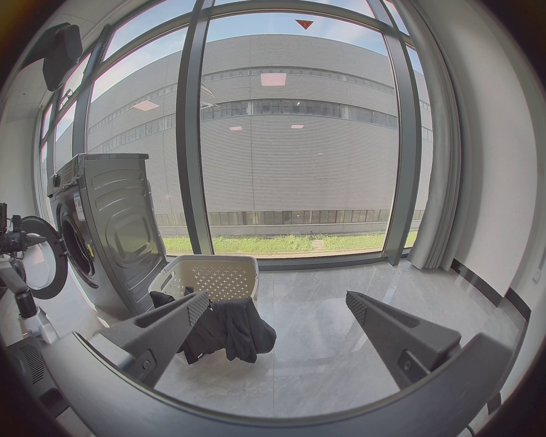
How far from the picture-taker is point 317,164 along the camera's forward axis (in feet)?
2.99

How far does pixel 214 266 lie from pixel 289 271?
0.60 m

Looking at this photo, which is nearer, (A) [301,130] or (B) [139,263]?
(B) [139,263]

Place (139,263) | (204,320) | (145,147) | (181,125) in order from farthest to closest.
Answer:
(145,147), (181,125), (139,263), (204,320)

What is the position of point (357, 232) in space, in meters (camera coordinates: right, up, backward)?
(0.659, -0.112, -1.067)

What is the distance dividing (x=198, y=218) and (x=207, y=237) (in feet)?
0.58

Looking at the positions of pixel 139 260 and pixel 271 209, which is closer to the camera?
pixel 139 260

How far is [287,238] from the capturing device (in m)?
1.07

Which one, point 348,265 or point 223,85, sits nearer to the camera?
point 223,85

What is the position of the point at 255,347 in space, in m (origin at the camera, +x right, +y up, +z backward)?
(-0.060, -0.444, -0.406)

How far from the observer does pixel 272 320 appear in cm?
66.6

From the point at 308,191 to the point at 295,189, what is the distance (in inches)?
3.44

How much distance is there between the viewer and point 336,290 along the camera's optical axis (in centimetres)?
83.7

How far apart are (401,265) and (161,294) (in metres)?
1.57

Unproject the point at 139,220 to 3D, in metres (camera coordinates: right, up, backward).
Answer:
(-0.671, -0.013, -0.591)

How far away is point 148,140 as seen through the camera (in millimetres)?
809

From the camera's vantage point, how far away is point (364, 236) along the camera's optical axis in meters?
1.08

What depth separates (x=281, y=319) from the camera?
2.209ft

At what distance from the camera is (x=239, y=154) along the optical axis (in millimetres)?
884

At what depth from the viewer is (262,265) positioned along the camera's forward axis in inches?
41.71

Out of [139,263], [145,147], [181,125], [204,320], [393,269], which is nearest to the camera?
[204,320]

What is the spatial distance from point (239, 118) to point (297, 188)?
1.916 ft

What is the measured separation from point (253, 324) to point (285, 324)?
1.142 ft
